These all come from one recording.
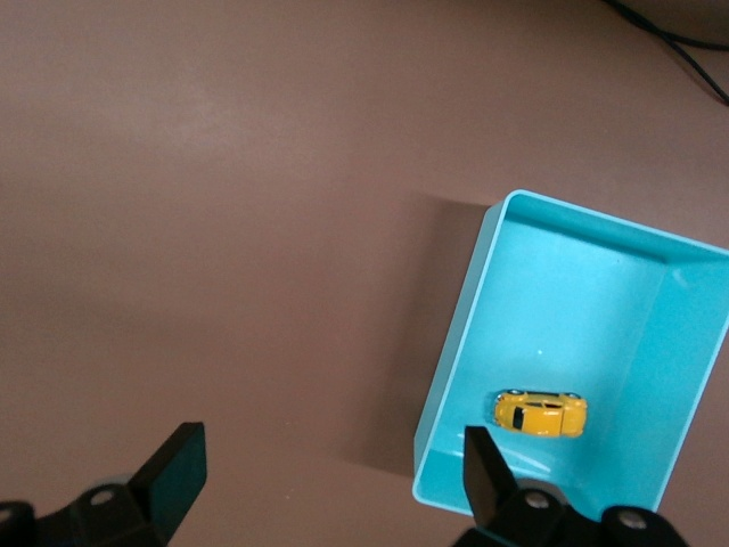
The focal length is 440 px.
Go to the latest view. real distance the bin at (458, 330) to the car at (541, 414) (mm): 150
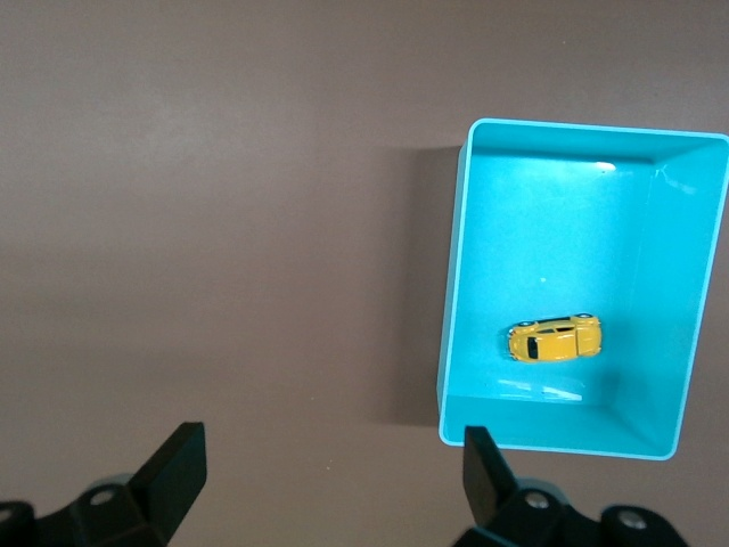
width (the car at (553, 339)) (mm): 46
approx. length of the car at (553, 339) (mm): 105
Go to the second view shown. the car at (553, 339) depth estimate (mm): 491
